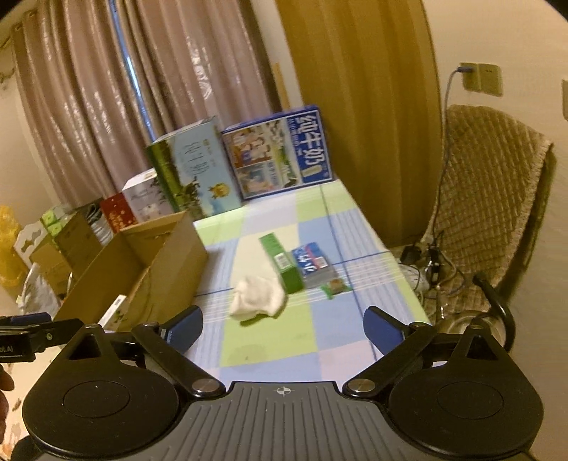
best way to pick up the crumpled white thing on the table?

pinch a raised fold, lift slowly

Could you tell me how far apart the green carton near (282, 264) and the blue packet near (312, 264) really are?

About 5.4 centimeters

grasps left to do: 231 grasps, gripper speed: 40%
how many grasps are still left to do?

There are 231 grasps left to do.

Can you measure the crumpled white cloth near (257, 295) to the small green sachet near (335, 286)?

About 12.7 centimeters

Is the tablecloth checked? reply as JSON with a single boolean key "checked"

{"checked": true}

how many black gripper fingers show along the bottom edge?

two fingers

